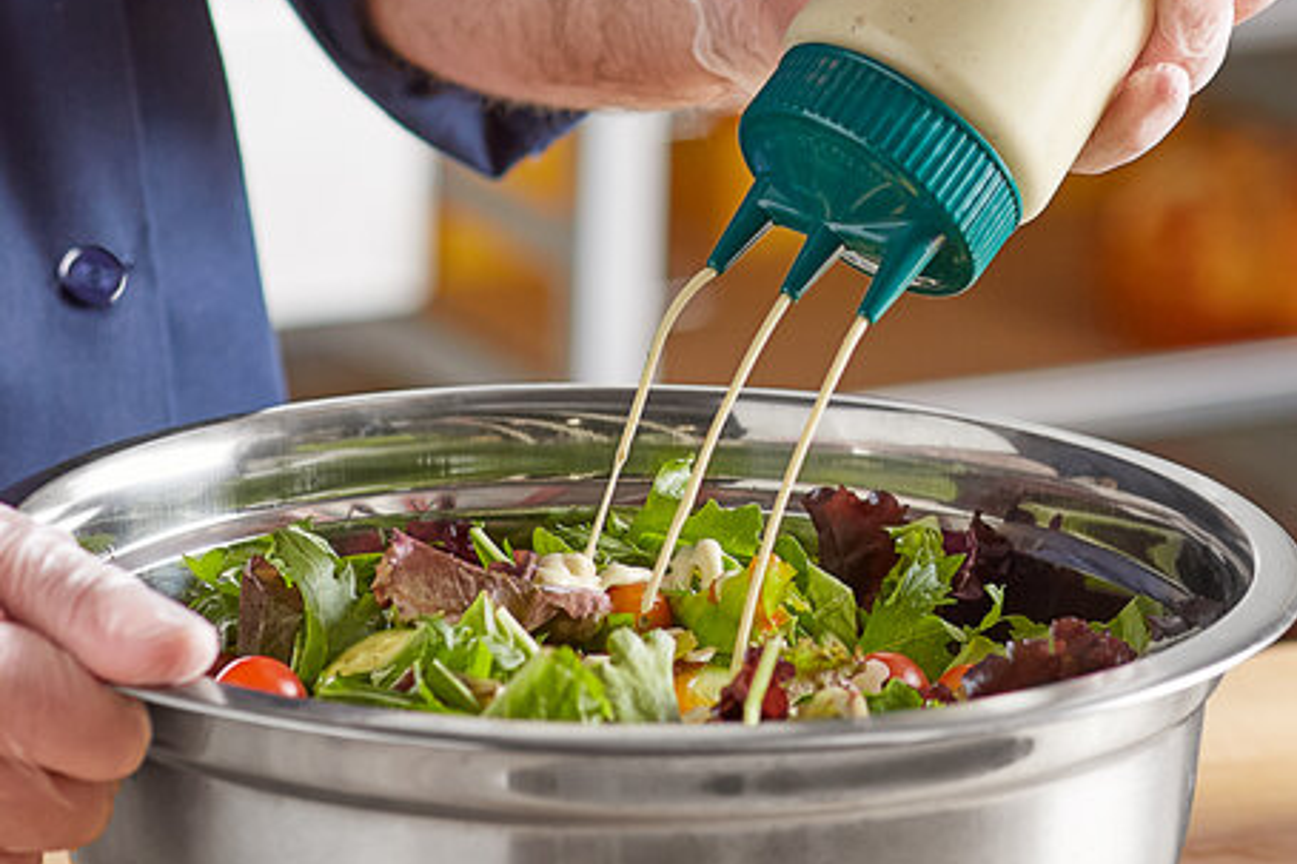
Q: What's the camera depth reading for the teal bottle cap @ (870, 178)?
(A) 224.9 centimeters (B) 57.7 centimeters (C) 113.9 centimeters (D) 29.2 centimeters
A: (C)
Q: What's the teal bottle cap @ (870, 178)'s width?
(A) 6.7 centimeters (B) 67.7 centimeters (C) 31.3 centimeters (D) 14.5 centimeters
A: (A)
